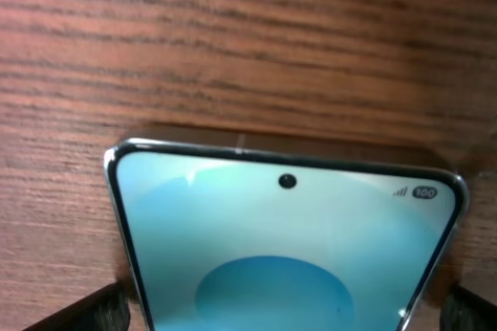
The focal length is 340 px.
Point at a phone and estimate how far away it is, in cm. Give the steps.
Pixel: (285, 233)
Opposite edges: (126, 248), (445, 248)
Size in pixels = 445 - 126 = 319 px
Real size ≈ 7.2 cm
Depth = focal length × real size / size in pixels = 340 × 7.2 / 319 = 7.7 cm
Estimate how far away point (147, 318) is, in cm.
9.4
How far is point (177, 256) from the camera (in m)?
0.079
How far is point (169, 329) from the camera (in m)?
0.095
